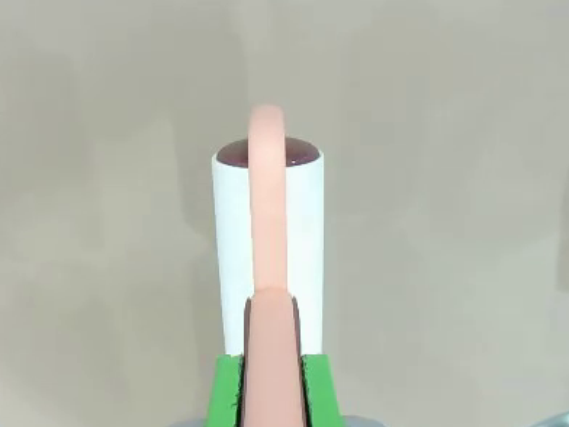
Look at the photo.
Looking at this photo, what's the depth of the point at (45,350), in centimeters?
31.2
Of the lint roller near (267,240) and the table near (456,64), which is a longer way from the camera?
table
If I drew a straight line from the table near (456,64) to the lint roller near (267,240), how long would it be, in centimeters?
26.2
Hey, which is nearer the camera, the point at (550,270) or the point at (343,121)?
point at (343,121)
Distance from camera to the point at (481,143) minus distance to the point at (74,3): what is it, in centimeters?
10.0
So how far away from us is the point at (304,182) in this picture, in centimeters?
18.3
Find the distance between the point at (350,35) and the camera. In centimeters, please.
33.0
